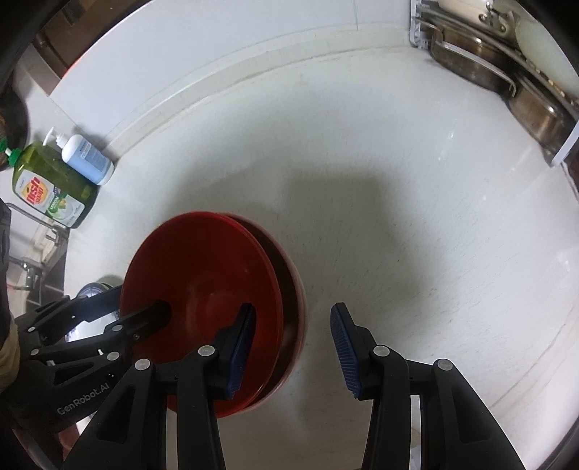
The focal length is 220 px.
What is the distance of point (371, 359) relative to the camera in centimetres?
7.2

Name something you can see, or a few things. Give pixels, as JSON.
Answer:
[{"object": "green dish-soap bottle", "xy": [51, 184]}, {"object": "sink tap", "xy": [29, 268]}]

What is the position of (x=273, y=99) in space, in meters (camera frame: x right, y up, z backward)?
(-0.027, 0.216, -0.273)

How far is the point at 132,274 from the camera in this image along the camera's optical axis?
13.3 centimetres

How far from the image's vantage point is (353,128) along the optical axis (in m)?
0.23

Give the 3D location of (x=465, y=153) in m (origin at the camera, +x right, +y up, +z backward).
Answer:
(0.207, 0.112, -0.188)

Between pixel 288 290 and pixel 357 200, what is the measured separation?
124 millimetres

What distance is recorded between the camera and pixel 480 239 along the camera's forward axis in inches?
6.24

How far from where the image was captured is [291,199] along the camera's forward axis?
21.2 centimetres

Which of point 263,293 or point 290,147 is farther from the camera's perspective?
point 290,147

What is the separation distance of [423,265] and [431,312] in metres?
0.04

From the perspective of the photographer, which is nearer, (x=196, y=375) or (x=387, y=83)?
(x=196, y=375)

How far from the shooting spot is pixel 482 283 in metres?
0.15

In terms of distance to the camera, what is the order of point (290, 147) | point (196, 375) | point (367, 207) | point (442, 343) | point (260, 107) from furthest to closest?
point (260, 107) → point (290, 147) → point (367, 207) → point (442, 343) → point (196, 375)

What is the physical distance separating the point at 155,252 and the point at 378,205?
19.1 centimetres

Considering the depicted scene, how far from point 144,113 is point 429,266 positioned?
19.59 inches

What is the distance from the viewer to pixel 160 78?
25.4 cm

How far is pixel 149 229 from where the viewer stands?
24.4 centimetres
